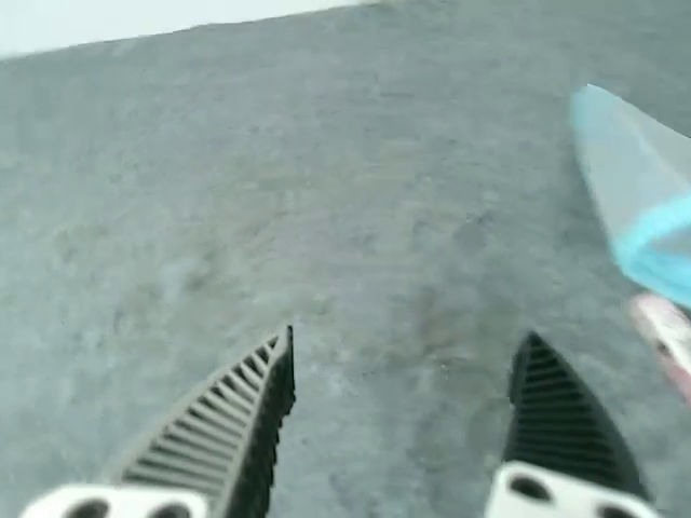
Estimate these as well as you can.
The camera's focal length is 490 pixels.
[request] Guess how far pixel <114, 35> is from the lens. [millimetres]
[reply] Approximately 359 millimetres
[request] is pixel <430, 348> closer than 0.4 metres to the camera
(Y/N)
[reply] Y
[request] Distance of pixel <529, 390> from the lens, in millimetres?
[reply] Approximately 102 millimetres
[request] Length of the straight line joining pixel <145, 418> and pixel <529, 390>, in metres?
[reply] Approximately 0.213 metres
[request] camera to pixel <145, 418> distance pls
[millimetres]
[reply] Approximately 253 millimetres
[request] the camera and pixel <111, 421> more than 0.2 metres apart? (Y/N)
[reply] Y
